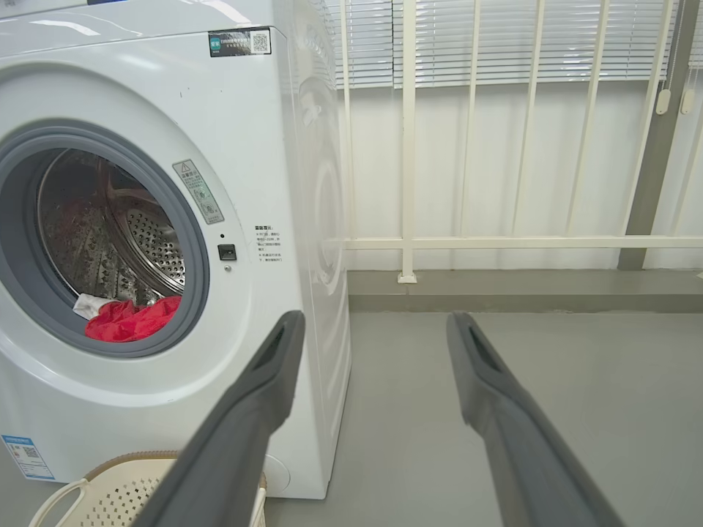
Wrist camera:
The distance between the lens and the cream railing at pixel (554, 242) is 118.2 centimeters.
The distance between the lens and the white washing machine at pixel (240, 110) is 37.1 centimeters.
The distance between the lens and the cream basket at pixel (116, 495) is 52.1 centimeters.
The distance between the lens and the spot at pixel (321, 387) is 53.6 centimeters.
